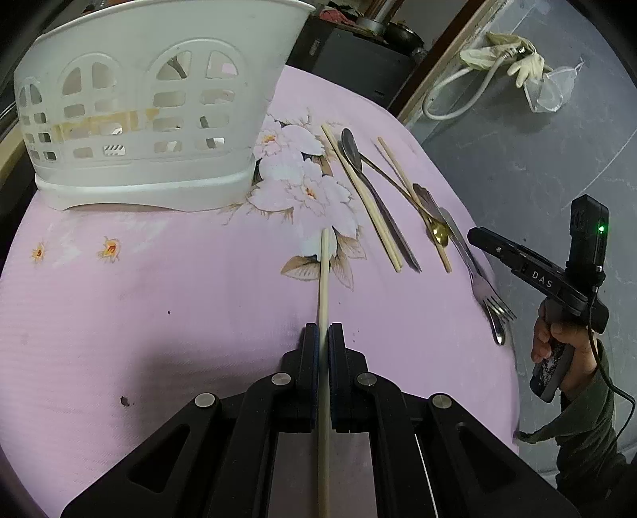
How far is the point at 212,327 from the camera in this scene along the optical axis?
4.32 inches

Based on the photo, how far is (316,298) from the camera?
142 mm

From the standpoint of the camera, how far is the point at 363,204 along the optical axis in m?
0.210

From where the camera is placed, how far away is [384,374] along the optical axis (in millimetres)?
135

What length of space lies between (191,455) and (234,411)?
0.024 meters

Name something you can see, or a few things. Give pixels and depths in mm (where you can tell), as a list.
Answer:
- pink flowered cloth (159, 279): 109 mm
- fork (496, 299): 207 mm
- steel spoon (352, 150): 236 mm
- white slotted utensil holder (139, 100)
- gold spoon (438, 233): 225 mm
- single chopstick (325, 271): 150 mm

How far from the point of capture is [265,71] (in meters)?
0.087

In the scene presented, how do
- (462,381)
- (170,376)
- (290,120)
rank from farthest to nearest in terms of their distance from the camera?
1. (290,120)
2. (462,381)
3. (170,376)

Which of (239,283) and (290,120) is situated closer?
(239,283)

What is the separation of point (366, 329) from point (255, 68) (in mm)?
156

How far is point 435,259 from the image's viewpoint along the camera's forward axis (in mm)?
215

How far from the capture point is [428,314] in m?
0.176

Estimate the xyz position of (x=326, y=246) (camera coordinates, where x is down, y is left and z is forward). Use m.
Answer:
(-0.015, -0.004, 0.162)

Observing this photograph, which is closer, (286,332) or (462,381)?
(286,332)

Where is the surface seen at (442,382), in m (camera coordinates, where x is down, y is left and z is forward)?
(0.083, -0.090, 0.149)

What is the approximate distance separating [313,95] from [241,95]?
27.1 cm

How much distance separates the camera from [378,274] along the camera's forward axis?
174 mm

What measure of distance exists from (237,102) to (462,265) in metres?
0.249
